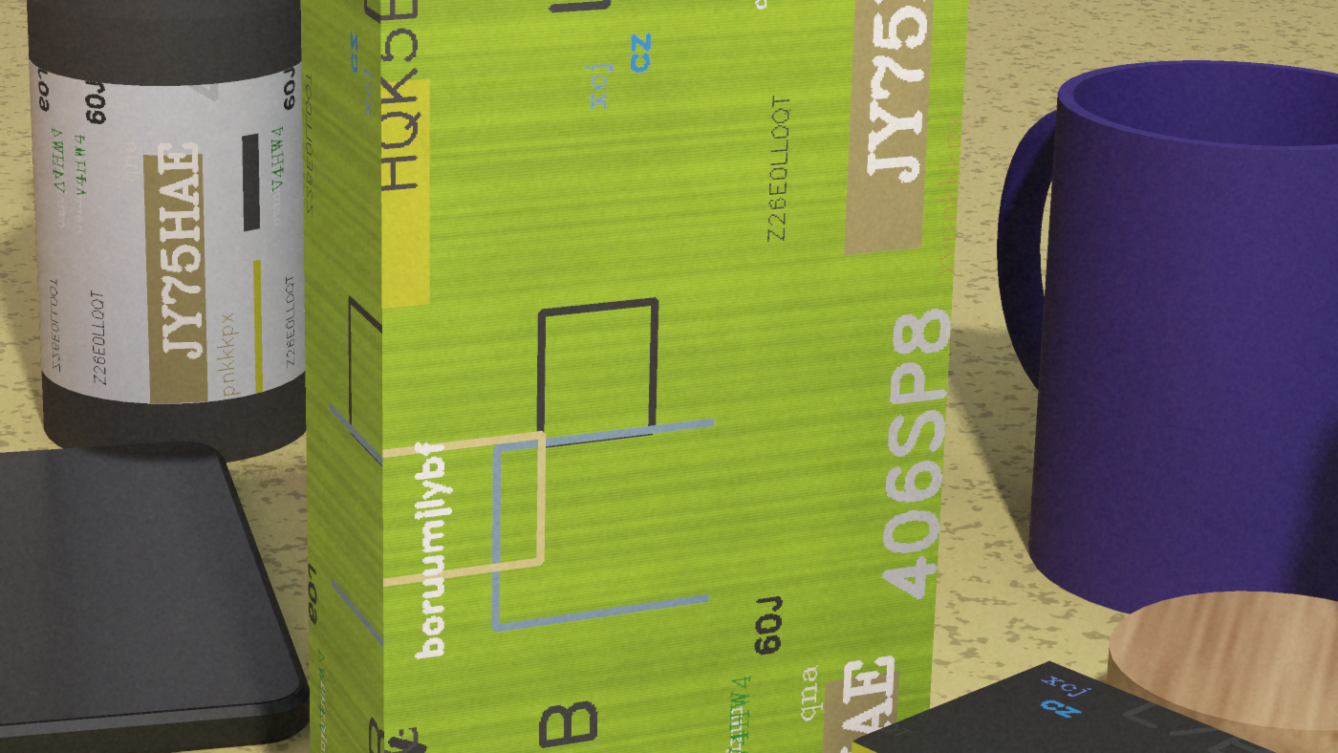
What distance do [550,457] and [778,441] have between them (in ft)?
0.124

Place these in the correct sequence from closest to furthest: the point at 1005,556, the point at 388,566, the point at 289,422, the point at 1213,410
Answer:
the point at 388,566, the point at 1213,410, the point at 1005,556, the point at 289,422

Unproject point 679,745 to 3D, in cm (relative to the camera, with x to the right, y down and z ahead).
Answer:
(0.2, 5.8, 50.7)

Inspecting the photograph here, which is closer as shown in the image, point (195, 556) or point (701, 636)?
point (701, 636)

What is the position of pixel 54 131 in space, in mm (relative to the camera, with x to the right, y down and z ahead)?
(-134, -53, 703)

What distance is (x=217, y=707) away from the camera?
58.0 centimetres

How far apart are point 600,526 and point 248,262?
242 mm

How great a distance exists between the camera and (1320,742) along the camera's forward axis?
54.9 centimetres

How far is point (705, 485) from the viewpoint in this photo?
19.44 inches

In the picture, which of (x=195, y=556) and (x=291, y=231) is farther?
(x=291, y=231)

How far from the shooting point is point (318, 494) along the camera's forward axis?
1.654ft

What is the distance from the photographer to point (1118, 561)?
25.61 inches

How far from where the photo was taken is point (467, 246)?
46.6 centimetres

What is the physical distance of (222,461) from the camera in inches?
27.63

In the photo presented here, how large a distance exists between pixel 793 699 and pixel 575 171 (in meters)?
0.098

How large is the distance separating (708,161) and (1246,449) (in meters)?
0.196

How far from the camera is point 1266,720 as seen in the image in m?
0.551

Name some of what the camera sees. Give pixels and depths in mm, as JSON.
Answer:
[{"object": "mug", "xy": [1180, 330], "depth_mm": 630}]
